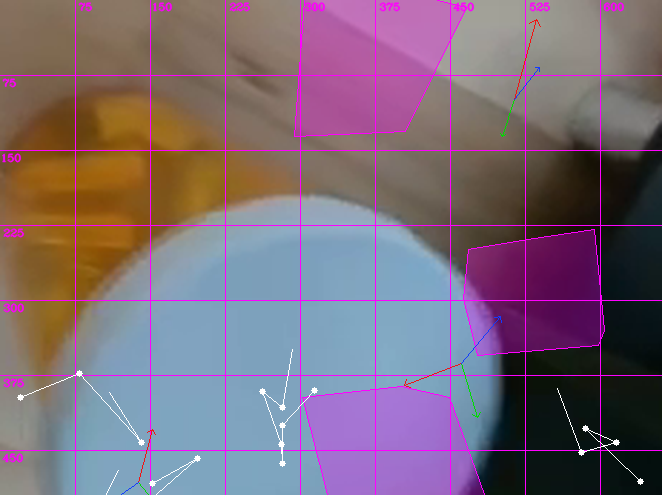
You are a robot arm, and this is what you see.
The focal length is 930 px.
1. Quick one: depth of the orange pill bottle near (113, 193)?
12.3 cm, roughly.
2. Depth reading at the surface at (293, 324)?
Depth: 8.7 cm.
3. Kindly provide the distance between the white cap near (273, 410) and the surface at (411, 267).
About 1.8 cm.
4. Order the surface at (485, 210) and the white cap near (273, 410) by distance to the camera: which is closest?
Going with the white cap near (273, 410).
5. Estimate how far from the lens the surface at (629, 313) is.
The camera is 16.6 cm from the surface at (629, 313).
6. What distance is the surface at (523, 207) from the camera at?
Around 18.2 cm.
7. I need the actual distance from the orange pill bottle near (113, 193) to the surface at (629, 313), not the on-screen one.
Close to 8.9 cm.
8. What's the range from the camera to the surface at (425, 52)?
It's roughly 16.0 cm from the lens.
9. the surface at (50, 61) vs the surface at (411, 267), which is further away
The surface at (50, 61) lies farther out.
